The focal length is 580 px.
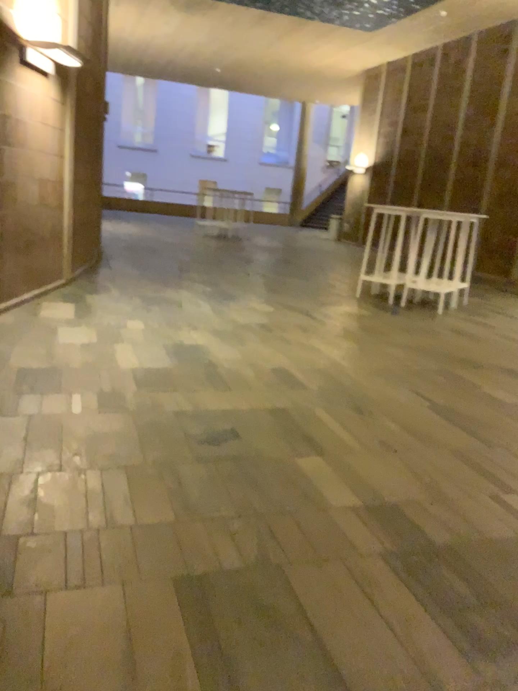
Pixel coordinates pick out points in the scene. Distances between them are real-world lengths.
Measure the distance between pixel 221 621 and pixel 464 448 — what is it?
6.13 feet

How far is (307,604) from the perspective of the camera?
176cm

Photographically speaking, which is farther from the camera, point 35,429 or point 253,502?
point 35,429

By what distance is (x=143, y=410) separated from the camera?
3104 mm

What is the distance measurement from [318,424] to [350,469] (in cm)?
54

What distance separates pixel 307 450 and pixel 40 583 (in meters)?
1.44

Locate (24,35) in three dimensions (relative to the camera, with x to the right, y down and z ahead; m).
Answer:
(-1.94, -2.51, 4.80)

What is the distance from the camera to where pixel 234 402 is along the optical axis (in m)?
3.37

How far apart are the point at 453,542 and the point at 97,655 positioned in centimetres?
134

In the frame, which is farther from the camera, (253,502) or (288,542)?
(253,502)

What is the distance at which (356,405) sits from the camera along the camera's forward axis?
140 inches

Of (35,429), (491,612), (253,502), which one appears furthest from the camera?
(35,429)

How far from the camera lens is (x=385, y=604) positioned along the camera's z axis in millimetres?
1796

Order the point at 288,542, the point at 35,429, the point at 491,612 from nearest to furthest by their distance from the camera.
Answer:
1. the point at 491,612
2. the point at 288,542
3. the point at 35,429

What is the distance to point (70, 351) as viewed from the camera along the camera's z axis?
13.0ft

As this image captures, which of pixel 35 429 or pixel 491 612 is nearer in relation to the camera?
pixel 491 612

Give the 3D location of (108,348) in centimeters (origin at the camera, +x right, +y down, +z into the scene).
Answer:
(-106, 7, 409)

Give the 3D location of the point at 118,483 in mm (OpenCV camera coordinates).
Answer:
(-564, 588, 2348)

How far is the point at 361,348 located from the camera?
4875 millimetres

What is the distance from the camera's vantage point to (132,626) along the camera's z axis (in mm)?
1604

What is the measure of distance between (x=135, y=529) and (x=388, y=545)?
92 centimetres

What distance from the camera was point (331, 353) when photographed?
4609 mm

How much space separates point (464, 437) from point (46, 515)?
7.30 ft
